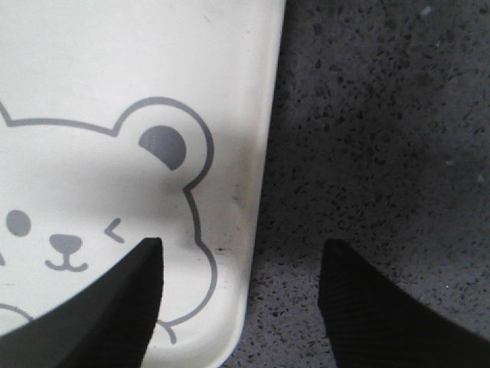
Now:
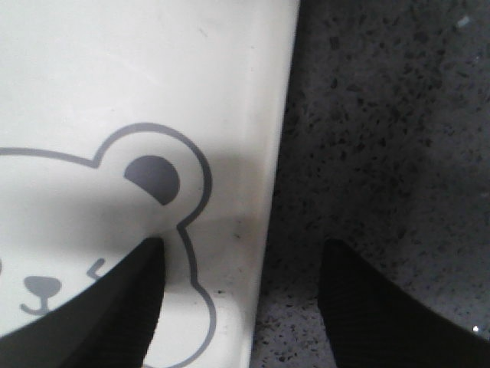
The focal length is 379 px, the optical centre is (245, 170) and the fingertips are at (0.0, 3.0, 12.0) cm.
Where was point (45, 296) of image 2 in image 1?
[67, 253]
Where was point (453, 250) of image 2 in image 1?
[425, 213]
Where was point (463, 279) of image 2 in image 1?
[434, 240]
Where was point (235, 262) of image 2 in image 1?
[233, 222]
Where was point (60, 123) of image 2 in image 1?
[85, 96]
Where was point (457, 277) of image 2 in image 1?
[429, 238]
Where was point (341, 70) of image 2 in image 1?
[323, 52]
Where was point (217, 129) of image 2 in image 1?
[218, 102]
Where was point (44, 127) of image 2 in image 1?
[72, 100]
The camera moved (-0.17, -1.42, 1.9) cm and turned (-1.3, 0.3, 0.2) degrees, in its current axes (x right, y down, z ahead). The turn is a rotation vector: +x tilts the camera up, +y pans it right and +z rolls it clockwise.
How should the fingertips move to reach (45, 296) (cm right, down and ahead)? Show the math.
Match in image 1: (67, 253)
Lens distortion: small
Corrected for the turn = (67, 253) rotated by (1.3, -0.3, -0.2) degrees = (66, 245)
Parallax in y = 245 - 296 = -51 px
Pixels from centre = 245 - 170 = 75 px
Depth = (focal length * move down - pixels from centre * move ahead) / parallax = (379 * (-1.42) - 75 * 1.9) / (-51) = (-538.18 - 142.5) / (-51) = -680.68 / (-51) = 13.3 cm
Right of the camera = (x - centre x) * depth / focal length = (45 - 245) * 13.3 / 379 = -7.0 cm
Down from the camera = (y - centre y) * depth / focal length = (296 - 170) * 13.3 / 379 = 4.4 cm
From the fingertips = (right, down, depth) - fingertips = (-7.0, 4.4, 13.3) - (0.0, 3.0, 12.0) = (-7.0, 1.4, 1.3) cm
Between the fingers? no
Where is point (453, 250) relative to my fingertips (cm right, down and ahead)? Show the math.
Match in image 1: (425, 213)
Lens distortion: small
Corrected for the turn = (425, 213) rotated by (1.3, -0.3, -0.2) degrees = (422, 204)
Parallax in y = 204 - 250 = -46 px
Pixels from centre = 204 - 170 = 34 px
Depth = (focal length * move down - pixels from centre * move ahead) / parallax = (379 * (-1.42) - 34 * 1.9) / (-46) = (-538.18 - 64.6) / (-46) = -602.78 / (-46) = 13.1 cm
Right of the camera = (x - centre x) * depth / focal length = (453 - 245) * 13.1 / 379 = 7.2 cm
Down from the camera = (y - centre y) * depth / focal length = (250 - 170) * 13.1 / 379 = 2.8 cm
From the fingertips = (right, down, depth) - fingertips = (7.2, 2.8, 13.1) - (0.0, 3.0, 12.0) = (7.2, -0.2, 1.1) cm
Between the fingers? no
